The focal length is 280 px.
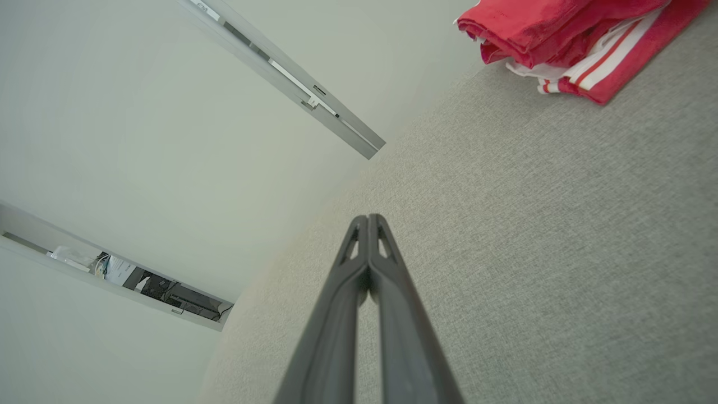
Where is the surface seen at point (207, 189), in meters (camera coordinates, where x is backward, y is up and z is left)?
(-0.912, 0.034, 0.508)

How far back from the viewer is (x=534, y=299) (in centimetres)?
16.5

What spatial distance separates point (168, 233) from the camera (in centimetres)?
103.0

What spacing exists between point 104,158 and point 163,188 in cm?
19.0

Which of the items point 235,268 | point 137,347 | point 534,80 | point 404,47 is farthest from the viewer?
point 235,268

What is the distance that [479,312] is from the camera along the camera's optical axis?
0.608 ft

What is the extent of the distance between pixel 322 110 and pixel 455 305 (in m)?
0.664

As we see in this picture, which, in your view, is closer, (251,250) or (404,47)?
(404,47)

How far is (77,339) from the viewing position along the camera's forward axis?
2.446 ft

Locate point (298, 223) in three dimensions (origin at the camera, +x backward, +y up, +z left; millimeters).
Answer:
(-996, -82, 223)

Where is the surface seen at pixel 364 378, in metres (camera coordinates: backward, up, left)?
(-0.230, -0.150, -0.004)

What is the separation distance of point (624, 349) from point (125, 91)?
3.375 ft

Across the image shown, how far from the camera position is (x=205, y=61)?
2.228 feet

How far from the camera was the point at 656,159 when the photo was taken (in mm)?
150

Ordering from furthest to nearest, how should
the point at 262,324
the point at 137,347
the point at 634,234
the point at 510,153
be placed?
the point at 137,347 → the point at 262,324 → the point at 510,153 → the point at 634,234

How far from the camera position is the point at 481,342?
17.6cm

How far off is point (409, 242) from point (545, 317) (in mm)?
131

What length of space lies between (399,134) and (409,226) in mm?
222

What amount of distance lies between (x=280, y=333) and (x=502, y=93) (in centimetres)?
40.5

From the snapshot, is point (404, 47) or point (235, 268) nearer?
point (404, 47)

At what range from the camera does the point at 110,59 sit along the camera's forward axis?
0.672 meters

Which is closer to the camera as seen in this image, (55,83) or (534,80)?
(534,80)

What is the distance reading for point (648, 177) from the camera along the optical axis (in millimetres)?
149
